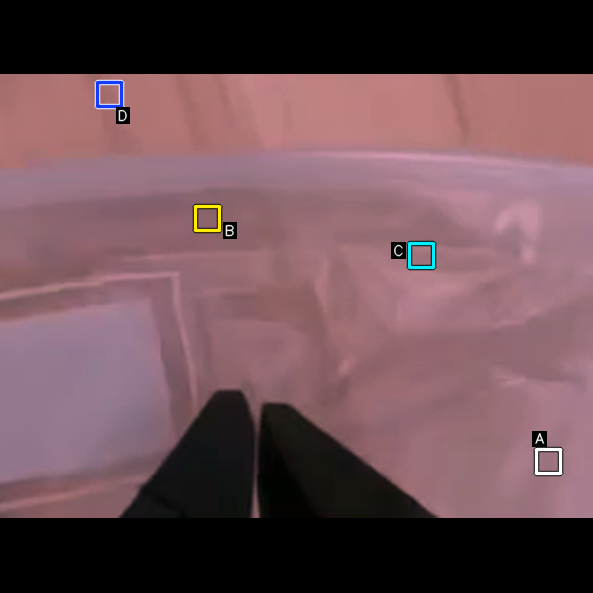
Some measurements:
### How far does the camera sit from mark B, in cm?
12.4

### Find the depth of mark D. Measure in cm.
11.9

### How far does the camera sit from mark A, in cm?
14.1

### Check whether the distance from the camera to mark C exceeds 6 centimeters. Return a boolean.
True

